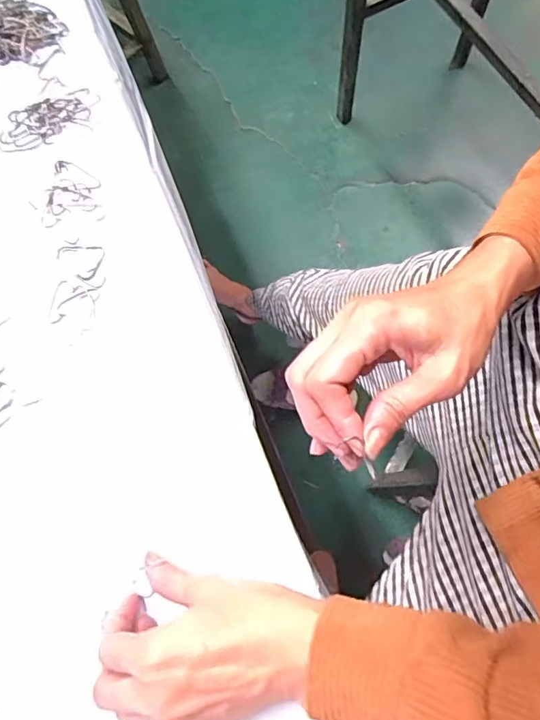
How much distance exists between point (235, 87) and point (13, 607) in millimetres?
1398

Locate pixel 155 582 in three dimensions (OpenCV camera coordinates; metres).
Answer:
(-0.068, 0.134, 0.339)

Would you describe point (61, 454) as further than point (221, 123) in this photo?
No

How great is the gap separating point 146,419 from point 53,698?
0.170 meters

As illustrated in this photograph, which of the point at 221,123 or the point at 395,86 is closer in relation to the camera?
the point at 395,86

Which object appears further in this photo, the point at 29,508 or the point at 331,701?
the point at 29,508

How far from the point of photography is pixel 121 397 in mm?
385

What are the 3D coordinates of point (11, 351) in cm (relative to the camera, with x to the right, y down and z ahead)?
(-18.3, -0.8, 39.7)

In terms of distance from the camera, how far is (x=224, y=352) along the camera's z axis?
394 millimetres

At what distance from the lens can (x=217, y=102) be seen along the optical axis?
4.639 feet

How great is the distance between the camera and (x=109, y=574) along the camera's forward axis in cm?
35.8

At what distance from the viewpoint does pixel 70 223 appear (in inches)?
16.47

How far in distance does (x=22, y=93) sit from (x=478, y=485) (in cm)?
49.7

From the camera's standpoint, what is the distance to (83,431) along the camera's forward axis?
383 millimetres

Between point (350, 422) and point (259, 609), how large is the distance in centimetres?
11.2

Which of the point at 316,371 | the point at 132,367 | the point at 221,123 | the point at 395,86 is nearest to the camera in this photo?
the point at 316,371

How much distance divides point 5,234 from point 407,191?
1083 millimetres

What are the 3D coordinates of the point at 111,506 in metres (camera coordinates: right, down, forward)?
(-0.104, 0.096, 0.370)

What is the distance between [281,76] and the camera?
4.534ft

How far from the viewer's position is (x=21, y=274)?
413 millimetres

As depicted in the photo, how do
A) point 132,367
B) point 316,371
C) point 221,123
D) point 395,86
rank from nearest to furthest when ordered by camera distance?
point 316,371 < point 132,367 < point 395,86 < point 221,123

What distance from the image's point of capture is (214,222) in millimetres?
1302

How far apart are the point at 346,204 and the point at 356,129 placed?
237 mm
